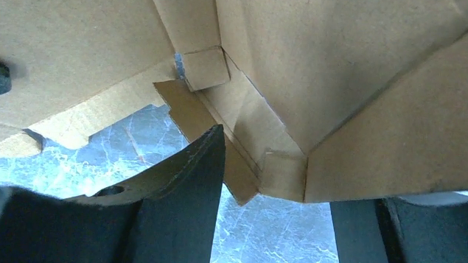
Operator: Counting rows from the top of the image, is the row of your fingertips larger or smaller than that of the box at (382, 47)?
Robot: The row number is larger for the fingertips.
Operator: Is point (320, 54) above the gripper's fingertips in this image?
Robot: Yes.
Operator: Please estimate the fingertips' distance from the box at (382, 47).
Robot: 9.1 cm, roughly.
